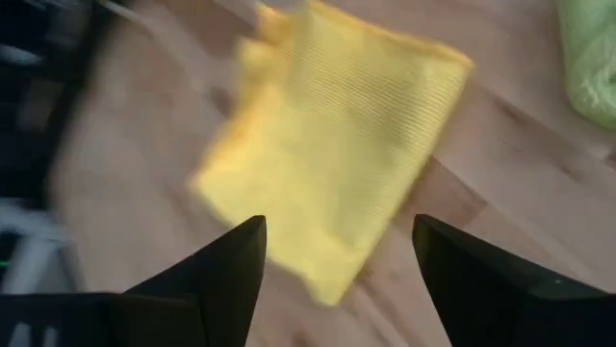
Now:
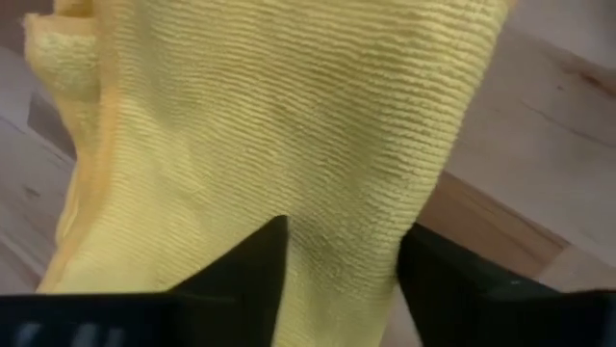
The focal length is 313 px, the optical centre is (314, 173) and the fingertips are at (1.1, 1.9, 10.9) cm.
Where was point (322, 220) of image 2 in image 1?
[361, 167]
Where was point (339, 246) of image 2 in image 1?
[367, 183]
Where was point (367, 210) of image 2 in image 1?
[385, 162]
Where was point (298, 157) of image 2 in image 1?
[355, 132]
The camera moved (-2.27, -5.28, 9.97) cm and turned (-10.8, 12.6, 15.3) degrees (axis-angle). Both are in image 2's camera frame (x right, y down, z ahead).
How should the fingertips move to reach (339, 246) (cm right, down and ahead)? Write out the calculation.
Match in image 1: (367, 183)
Lens distortion: small
Corrected for the turn = (367, 183) rotated by (10.8, -12.6, -15.3) degrees = (291, 119)
Shift in y = 119 - 246 = -127 px
Pixels from centre = 119 - 173 = -54 px
Depth = (focal length · move down - pixels from centre · move ahead) / shift = (313 · (-5.28) - (-54) · 9.97) / (-127) = (-1652.64 - (-538.38)) / (-127) = -1114.26 / (-127) = 8.8 cm
Right of the camera = (x - centre x) · depth / focal length = (339 - 314) · 8.8 / 313 = 0.7 cm
Down from the camera = (y - centre y) · depth / focal length = (246 - 173) · 8.8 / 313 = 2.1 cm
Offset = (right, down, depth) - fingertips = (0.7, 2.1, 8.8) - (1.1, 1.9, 10.9) = (-0.4, 0.2, -2.1) cm
Is that point where the fingertips would close? yes
